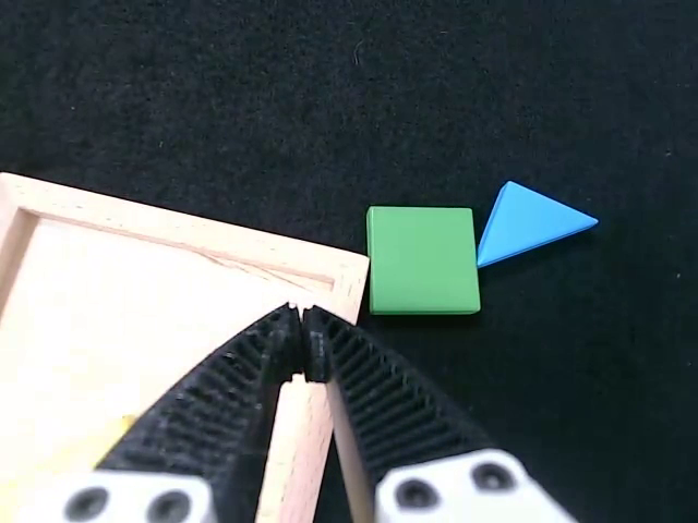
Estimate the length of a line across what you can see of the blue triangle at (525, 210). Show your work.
True size ≈ 2.4 cm
Opposite edges: (516, 183), (539, 246)
Size in pixels = √((539 − 516)² + (246 − 183)²) = 67 px
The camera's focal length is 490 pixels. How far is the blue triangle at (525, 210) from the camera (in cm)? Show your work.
Depth = focal length × true size ÷ size in pixels = 490 × 2.4 ÷ 67 = 17.6 cm
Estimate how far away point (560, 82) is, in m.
0.196
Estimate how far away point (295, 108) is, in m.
0.184
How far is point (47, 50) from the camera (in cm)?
18.2
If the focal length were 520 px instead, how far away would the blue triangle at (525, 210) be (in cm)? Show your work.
Depth = focal length × true size ÷ size in pixels = 520 × 2.4 ÷ 67 = 18.6 cm
